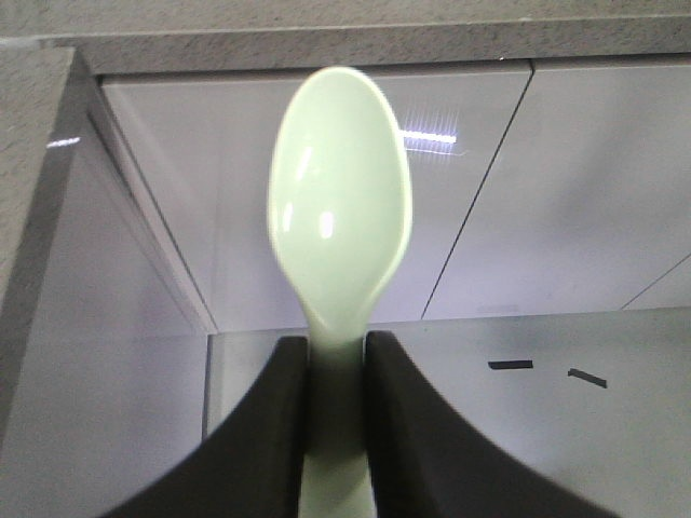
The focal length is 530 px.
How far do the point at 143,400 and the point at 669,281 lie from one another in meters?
0.914

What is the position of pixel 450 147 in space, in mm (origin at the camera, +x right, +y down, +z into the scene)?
(129, -98, 591)

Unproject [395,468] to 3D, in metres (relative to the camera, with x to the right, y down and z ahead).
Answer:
(0.009, 0.035, 0.081)

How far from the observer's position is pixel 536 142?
1.959ft

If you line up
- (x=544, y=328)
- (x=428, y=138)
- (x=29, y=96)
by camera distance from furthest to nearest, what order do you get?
(x=544, y=328)
(x=428, y=138)
(x=29, y=96)

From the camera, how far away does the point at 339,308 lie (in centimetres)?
11.8

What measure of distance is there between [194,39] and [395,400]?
0.414 meters

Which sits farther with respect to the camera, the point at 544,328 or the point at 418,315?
the point at 544,328

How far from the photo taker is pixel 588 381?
3.675 ft

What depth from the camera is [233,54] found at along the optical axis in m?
0.447

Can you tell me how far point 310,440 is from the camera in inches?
4.37

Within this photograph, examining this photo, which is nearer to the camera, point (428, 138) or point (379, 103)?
point (379, 103)

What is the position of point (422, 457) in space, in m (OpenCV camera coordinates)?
(0.012, 0.030, 0.072)

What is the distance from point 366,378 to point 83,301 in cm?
44.1

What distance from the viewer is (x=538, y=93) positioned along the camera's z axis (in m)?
0.527

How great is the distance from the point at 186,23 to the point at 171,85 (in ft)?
0.206

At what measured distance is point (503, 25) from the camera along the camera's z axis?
439mm

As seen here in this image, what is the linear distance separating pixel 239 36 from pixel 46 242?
0.217 metres

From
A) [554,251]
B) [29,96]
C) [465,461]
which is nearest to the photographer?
[465,461]

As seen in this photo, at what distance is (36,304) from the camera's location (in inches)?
14.83

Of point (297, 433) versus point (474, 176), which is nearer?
point (297, 433)

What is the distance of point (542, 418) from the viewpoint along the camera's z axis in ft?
3.561

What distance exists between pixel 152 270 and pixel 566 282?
0.706 metres
